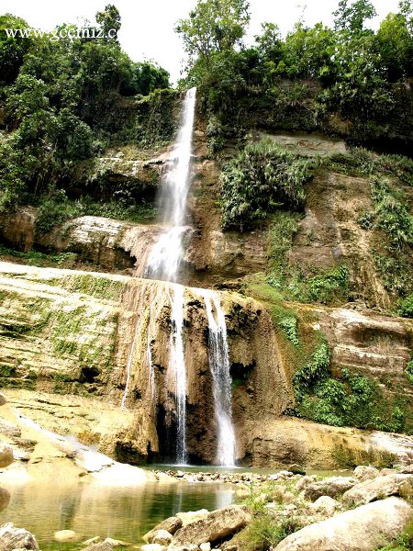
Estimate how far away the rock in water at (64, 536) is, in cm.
545.3
